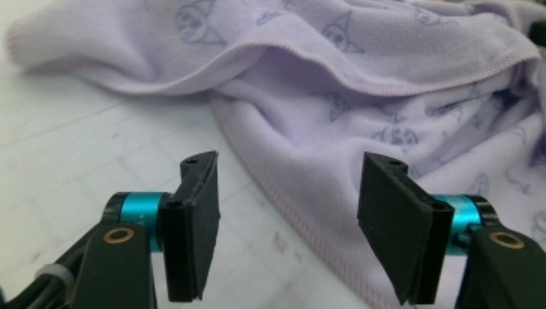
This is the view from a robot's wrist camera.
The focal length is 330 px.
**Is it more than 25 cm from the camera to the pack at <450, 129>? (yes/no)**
I don't see any pack in this image.

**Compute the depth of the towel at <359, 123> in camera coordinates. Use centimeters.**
About 17 cm

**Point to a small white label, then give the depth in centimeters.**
I can't answer that: there isn't a small white label in the photo.

